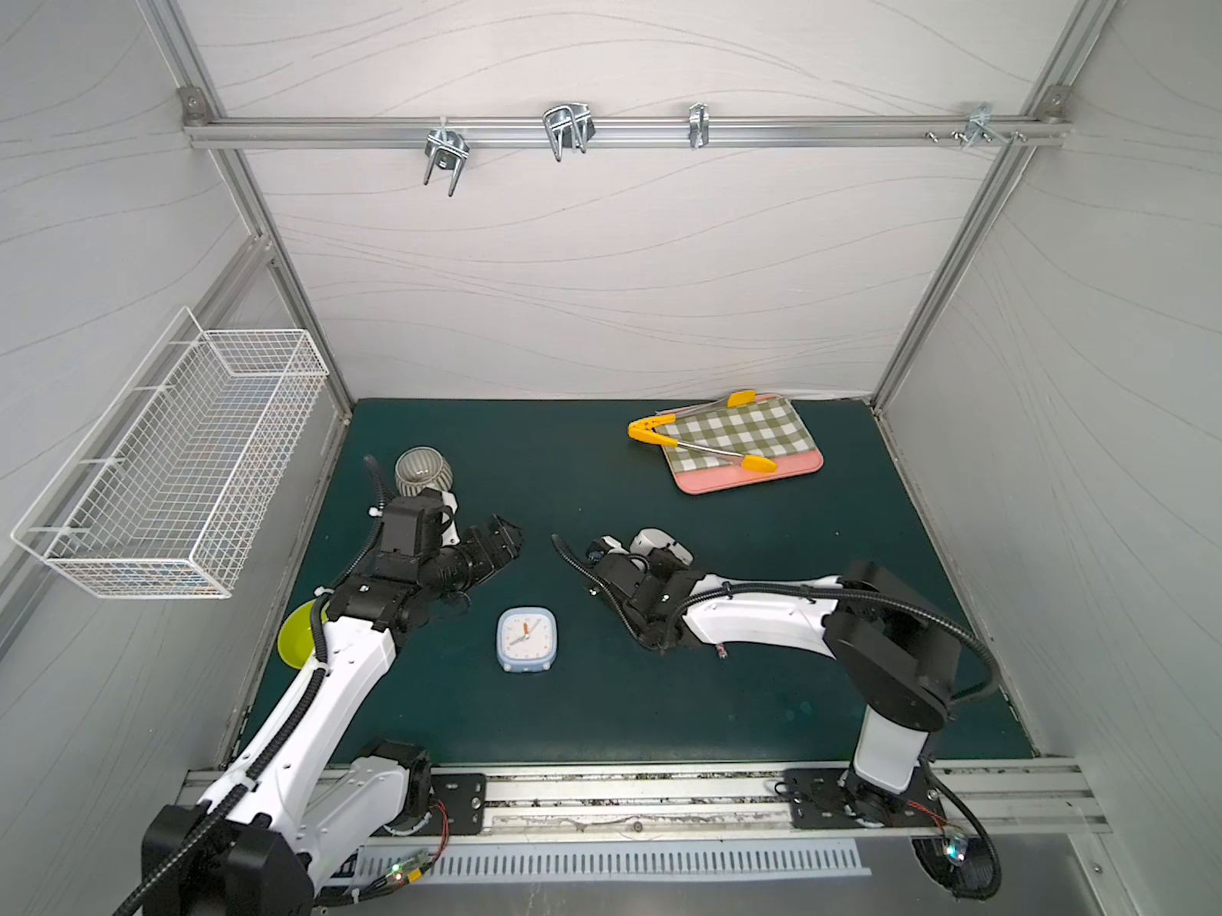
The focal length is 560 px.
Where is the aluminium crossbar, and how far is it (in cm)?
(579, 128), 75.8 cm
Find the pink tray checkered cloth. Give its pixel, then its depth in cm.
(718, 446), 115.4 cm
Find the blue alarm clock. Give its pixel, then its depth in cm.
(528, 636), 86.6 cm
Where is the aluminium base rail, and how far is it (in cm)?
(1001, 799), 77.2 cm
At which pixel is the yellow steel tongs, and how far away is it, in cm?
(641, 429), 115.6 cm
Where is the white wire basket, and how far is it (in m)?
(172, 485), 0.696 m
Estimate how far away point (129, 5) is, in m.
0.70
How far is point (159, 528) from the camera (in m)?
0.66
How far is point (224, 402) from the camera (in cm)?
79.2
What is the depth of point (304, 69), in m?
0.78
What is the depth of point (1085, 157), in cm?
78.4
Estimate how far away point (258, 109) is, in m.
0.82
